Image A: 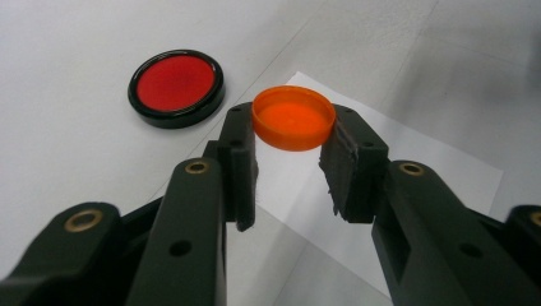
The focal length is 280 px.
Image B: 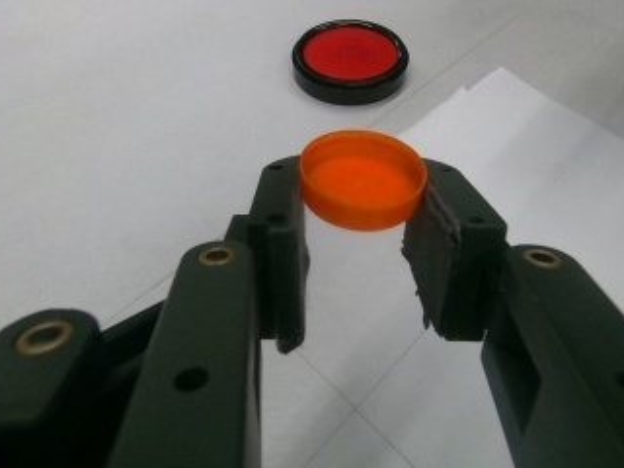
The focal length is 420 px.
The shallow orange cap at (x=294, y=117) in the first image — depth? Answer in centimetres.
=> ~8.6 cm
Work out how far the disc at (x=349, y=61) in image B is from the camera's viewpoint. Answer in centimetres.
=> ~24.5 cm
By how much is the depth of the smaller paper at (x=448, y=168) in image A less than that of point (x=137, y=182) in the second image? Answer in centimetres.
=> 3.9 cm
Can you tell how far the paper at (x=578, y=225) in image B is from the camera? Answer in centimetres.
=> ~19.0 cm
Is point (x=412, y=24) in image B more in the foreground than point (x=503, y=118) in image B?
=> no
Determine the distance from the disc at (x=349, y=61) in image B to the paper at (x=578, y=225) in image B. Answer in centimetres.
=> ~15.0 cm
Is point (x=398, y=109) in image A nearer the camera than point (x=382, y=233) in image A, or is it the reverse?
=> point (x=382, y=233) in image A
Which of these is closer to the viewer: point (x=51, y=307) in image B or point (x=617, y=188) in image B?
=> point (x=51, y=307) in image B
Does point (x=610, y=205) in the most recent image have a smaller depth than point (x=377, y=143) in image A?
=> no
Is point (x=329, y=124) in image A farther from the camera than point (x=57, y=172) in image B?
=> no
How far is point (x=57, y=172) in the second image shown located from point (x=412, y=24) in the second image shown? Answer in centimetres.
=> ~23.8 cm
